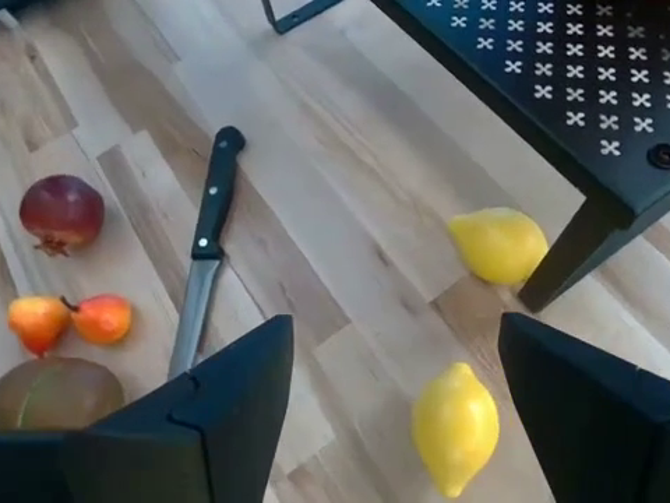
### What depth does the camera see the lemon @ (455, 428) at?
216 millimetres

### What is the depth value of pixel (215, 281)?
306 millimetres

### Range to the rack @ (606, 84)?
160 millimetres

### Compute the depth of pixel (2, 225) in camera coordinates.
354 millimetres

### Does pixel (203, 41) lie beyond 200 millimetres of the camera? Reply YES or NO.
YES

### Depth of pixel (143, 338) from the viewer?
298 millimetres

